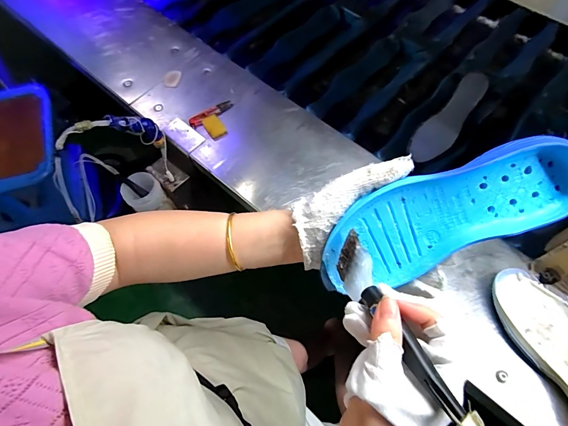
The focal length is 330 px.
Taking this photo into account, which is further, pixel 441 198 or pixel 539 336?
pixel 539 336

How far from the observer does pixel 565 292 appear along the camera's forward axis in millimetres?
528

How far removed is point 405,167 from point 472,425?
0.202 m

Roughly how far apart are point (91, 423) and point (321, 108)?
731 mm

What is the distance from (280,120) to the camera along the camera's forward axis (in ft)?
2.298

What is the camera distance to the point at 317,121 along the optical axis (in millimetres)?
700

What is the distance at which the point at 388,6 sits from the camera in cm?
99.5

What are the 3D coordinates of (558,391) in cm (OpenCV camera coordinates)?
(40.2, 26.2, 47.9)

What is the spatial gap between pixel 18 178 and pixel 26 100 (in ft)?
0.920

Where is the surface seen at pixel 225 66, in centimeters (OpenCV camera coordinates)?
(-13.4, -33.7, 77.6)

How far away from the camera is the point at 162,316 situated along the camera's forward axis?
44.4 cm

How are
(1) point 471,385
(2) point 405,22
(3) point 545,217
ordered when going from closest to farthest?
1. (3) point 545,217
2. (1) point 471,385
3. (2) point 405,22

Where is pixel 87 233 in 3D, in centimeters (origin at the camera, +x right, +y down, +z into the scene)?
(-18.4, 1.9, 31.7)

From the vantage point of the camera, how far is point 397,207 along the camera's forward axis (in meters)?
0.313

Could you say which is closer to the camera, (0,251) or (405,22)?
(0,251)

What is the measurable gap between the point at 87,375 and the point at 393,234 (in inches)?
10.38

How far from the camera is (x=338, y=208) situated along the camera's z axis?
0.311 m

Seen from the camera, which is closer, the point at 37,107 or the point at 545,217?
the point at 545,217

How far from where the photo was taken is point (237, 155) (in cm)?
66.9

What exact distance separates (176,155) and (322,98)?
36.4 cm

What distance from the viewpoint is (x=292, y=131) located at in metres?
0.689

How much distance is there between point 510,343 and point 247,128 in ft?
1.940

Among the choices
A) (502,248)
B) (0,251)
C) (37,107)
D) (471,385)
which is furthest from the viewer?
(37,107)
